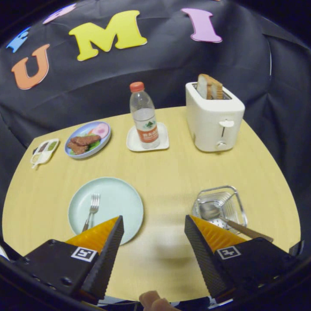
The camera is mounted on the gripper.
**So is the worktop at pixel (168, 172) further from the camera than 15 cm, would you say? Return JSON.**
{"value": true}

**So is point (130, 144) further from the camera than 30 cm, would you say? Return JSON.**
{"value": true}

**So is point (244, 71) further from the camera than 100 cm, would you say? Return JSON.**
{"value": false}

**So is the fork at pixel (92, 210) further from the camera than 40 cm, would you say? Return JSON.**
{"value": false}

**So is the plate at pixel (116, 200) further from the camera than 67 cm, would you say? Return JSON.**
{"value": false}

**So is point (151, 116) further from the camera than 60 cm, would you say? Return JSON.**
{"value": false}

